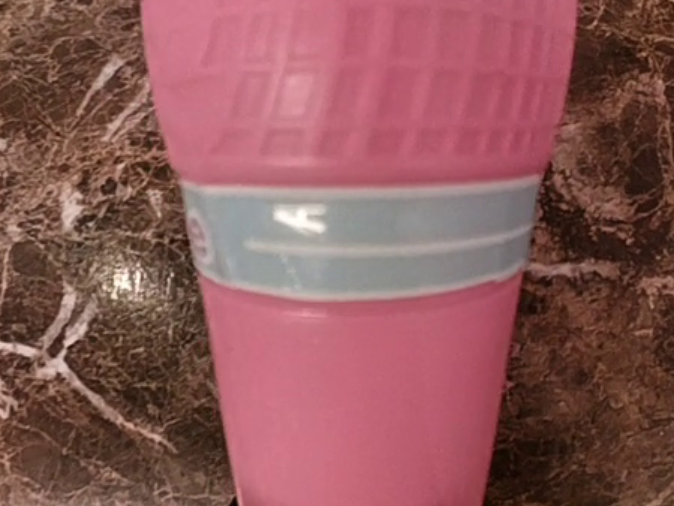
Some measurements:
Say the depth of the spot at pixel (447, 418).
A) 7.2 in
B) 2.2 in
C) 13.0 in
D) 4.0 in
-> B
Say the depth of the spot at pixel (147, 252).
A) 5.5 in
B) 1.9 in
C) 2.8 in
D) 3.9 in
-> A
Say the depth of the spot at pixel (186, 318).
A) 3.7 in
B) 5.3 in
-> B
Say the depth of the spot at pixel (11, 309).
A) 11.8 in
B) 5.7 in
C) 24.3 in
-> B
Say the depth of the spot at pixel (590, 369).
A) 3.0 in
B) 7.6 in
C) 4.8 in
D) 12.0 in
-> C
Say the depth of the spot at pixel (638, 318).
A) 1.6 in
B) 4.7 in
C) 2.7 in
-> B
